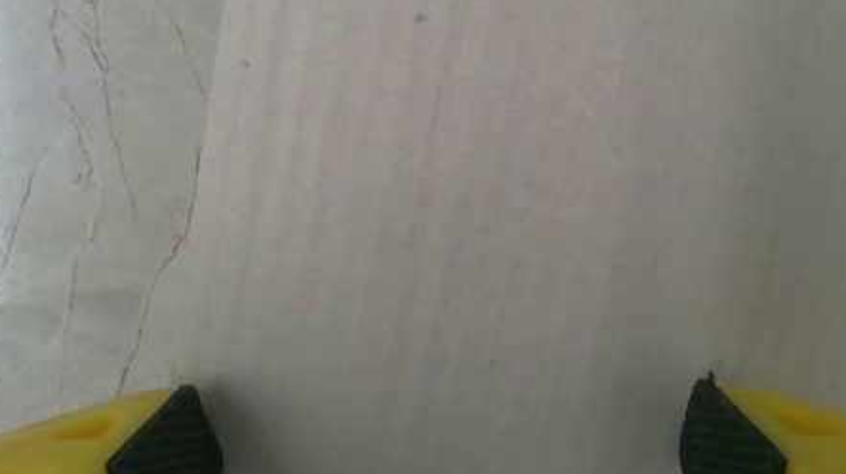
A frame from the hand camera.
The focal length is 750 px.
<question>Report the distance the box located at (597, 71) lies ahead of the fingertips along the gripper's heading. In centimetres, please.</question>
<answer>4.2 centimetres</answer>
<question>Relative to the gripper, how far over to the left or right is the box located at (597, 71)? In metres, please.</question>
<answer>Right: 0.023 metres</answer>
